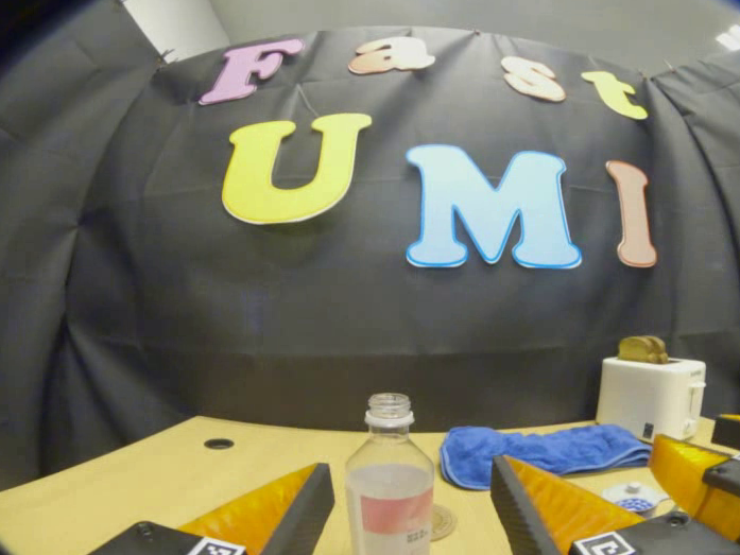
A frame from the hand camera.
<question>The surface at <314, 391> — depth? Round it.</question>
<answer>About 62 centimeters.</answer>
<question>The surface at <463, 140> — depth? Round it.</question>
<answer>About 67 centimeters.</answer>
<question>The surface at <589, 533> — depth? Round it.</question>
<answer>About 6 centimeters.</answer>
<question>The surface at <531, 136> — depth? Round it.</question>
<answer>About 67 centimeters.</answer>
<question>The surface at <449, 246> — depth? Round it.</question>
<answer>About 63 centimeters.</answer>
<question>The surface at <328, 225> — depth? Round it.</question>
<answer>About 67 centimeters.</answer>
